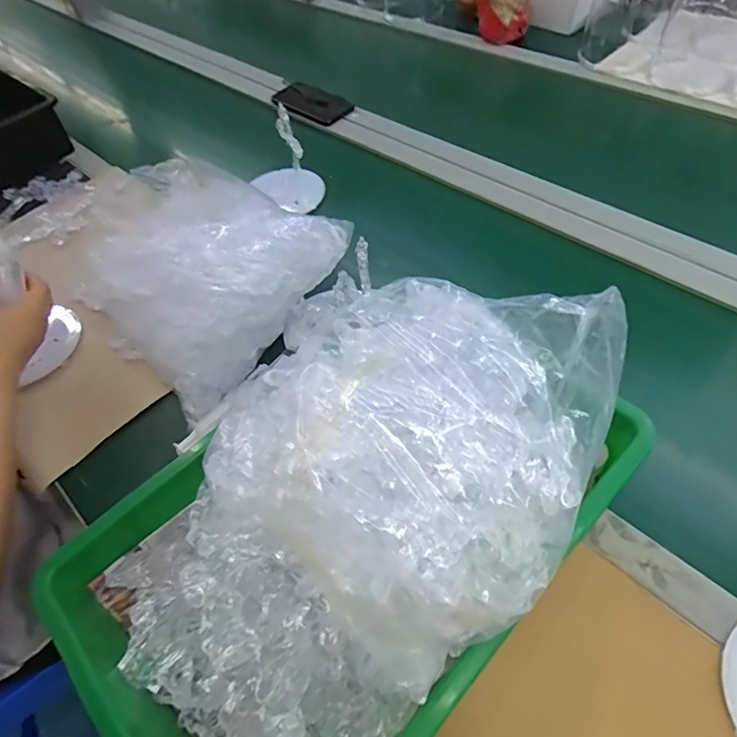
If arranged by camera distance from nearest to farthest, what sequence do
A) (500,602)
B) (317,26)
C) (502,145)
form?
(500,602), (502,145), (317,26)

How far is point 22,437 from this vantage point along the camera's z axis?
0.477 m

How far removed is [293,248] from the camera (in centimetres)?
50.3

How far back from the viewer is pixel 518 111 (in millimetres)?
989

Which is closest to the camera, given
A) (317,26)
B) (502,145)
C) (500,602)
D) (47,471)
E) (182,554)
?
(500,602)

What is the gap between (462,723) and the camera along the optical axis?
0.356 m

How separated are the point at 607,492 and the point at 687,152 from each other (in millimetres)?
798

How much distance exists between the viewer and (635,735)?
33.8 cm

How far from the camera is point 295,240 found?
1.646ft

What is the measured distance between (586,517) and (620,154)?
2.675 ft

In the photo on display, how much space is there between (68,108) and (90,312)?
412 mm

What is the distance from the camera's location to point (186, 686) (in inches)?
14.24

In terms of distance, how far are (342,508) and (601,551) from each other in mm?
268

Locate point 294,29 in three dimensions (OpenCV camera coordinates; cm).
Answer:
(-21.0, -95.7, 141.0)

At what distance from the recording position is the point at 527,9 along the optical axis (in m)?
0.951

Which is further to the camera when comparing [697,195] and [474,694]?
[697,195]

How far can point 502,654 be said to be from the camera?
366 mm

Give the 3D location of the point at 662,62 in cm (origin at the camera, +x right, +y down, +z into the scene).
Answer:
(50.0, -51.9, 84.7)

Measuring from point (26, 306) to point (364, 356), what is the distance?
407mm

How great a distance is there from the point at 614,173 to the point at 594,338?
762 mm

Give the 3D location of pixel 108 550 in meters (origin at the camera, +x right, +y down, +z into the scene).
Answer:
(-0.207, 0.145, 0.397)

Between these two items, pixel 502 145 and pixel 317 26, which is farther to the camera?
pixel 317 26

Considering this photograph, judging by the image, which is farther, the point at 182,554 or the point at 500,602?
the point at 182,554
